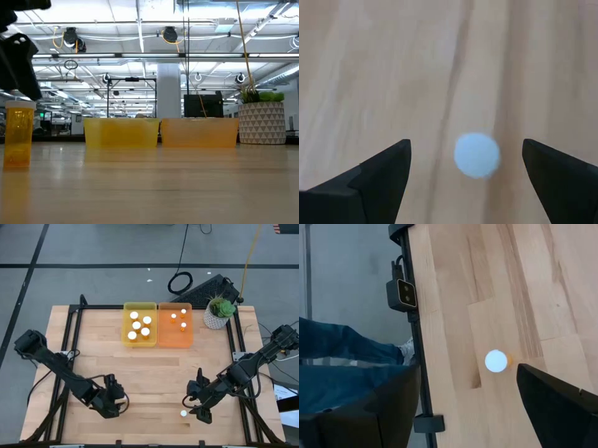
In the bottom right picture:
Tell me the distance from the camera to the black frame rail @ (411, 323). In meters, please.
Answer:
Maybe 0.370 m.
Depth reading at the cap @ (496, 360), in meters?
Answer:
Maybe 0.238 m.
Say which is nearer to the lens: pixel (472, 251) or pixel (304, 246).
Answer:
Going with pixel (472, 251).
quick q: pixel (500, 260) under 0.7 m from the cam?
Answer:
yes
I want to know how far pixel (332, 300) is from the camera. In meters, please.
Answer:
That's 1.700 m.
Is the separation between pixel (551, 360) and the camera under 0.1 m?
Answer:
no
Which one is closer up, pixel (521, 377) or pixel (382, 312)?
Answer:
Pixel (521, 377) is in front.
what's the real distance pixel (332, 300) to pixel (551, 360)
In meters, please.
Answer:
I get 1.850 m.
